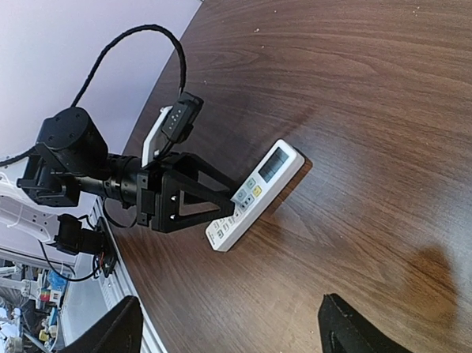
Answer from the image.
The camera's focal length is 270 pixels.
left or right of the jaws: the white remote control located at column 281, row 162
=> The white remote control located at column 281, row 162? right.
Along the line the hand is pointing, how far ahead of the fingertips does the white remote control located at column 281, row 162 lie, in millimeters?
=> 198 millimeters from the fingertips.
